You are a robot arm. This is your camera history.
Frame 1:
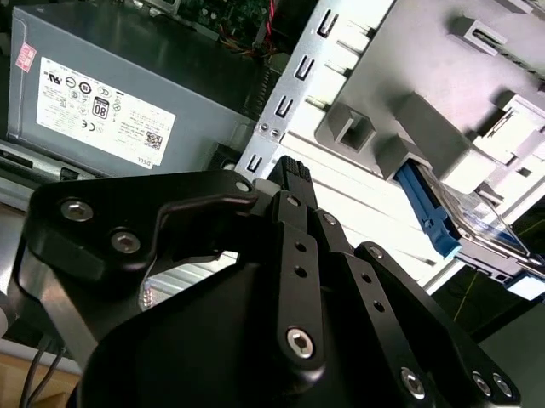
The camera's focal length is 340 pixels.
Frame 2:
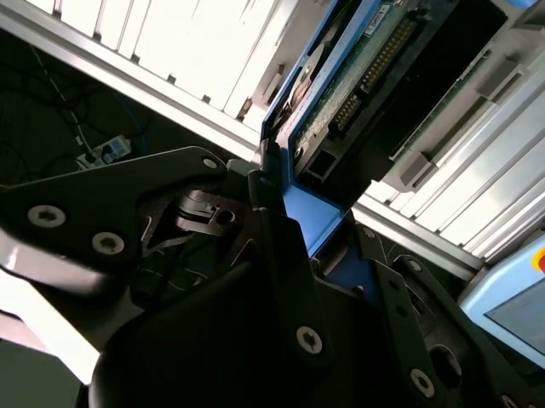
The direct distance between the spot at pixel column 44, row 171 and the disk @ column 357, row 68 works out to 1555mm.
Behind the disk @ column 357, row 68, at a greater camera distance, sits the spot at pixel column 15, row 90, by 1081mm.
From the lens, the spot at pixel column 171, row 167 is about 99mm away.
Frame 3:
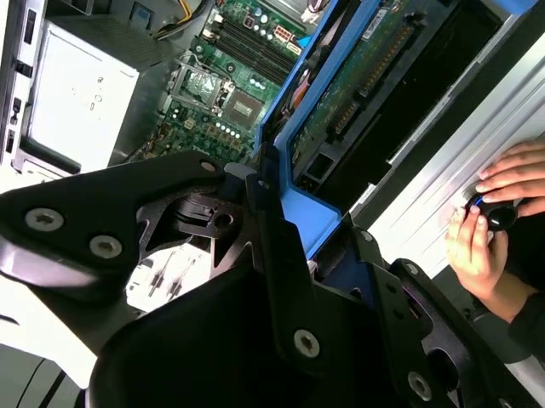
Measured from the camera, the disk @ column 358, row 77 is 121mm away.
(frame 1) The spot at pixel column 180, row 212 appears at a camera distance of 92mm.
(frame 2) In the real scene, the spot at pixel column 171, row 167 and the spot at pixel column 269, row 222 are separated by 33mm, point to point.
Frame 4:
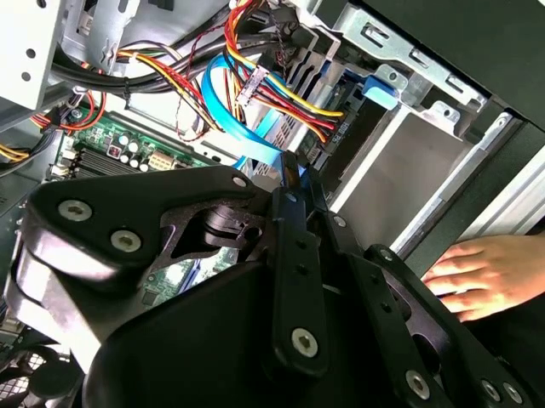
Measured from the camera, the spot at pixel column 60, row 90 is 249mm away.
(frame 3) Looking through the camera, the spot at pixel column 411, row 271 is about 122mm away.
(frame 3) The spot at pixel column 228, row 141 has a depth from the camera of 465mm.
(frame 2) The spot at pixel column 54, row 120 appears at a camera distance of 1249mm.
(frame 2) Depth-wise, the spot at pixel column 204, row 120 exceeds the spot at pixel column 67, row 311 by 305mm.
